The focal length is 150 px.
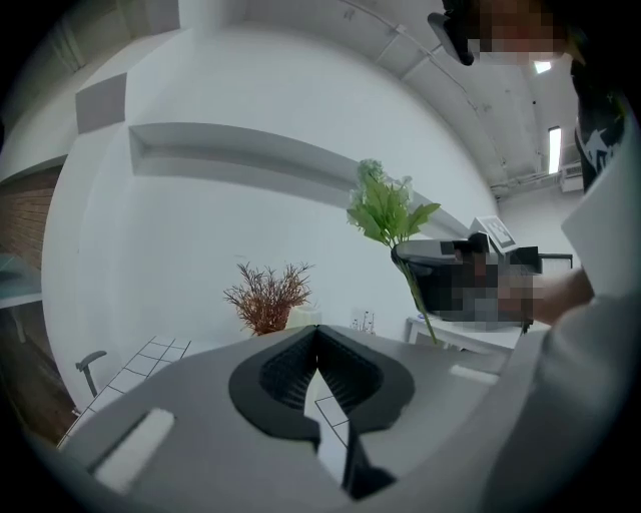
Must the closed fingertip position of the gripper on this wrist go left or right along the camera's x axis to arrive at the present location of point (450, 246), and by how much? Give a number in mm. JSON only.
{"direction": "right", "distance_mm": 160}

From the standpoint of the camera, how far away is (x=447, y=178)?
37.48 inches

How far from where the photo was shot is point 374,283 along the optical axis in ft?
2.501

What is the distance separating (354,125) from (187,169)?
30.41 inches

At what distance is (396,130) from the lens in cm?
72.9

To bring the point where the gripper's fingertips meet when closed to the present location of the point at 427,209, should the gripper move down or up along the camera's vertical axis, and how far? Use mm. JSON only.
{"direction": "up", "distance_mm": 122}

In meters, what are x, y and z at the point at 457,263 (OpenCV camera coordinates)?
(0.177, 0.011, 0.152)

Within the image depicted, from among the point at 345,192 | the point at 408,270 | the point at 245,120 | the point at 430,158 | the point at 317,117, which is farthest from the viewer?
the point at 430,158

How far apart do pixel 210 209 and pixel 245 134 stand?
1.027 ft

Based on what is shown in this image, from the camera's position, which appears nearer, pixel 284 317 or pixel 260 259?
pixel 284 317

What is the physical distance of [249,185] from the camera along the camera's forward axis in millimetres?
559

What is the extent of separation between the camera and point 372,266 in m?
0.761

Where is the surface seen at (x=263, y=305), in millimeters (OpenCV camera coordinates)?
(-136, 127, 355)

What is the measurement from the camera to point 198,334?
45.6cm

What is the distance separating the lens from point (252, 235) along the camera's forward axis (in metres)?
0.558

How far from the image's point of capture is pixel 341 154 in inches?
21.24

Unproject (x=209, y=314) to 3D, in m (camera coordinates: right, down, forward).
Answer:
(-0.412, 0.228, 0.481)

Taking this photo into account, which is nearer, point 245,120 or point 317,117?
point 245,120

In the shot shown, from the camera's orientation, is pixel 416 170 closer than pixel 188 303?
No

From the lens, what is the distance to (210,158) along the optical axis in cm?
49.6

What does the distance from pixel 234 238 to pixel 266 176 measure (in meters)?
0.294

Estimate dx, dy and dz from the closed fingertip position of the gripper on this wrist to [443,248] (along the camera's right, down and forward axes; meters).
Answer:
(0.150, -0.060, 0.050)

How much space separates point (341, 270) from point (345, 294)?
11.7 centimetres

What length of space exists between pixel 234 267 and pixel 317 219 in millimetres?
396

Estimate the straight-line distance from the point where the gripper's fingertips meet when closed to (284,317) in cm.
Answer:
28.8

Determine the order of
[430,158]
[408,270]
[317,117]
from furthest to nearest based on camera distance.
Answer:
1. [430,158]
2. [317,117]
3. [408,270]

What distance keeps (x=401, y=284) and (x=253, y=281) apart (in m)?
0.826
